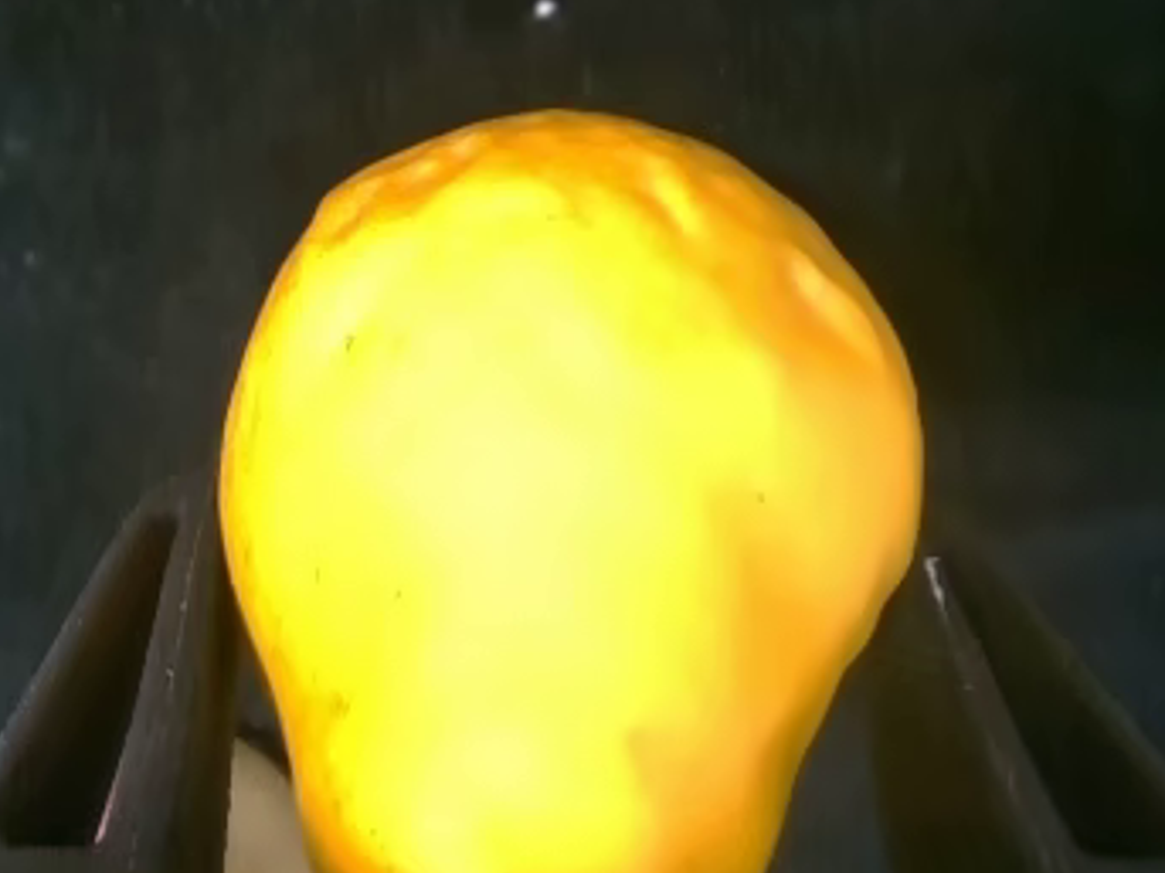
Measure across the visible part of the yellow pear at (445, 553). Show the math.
Real span ~ 6.0 cm
Edges: (226, 452), (815, 724)
Apparent span = sqrt((815 - 226)**2 + (724 - 452)**2) = 649 px
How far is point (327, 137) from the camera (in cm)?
12.1
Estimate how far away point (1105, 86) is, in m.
0.118
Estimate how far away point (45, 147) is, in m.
0.121
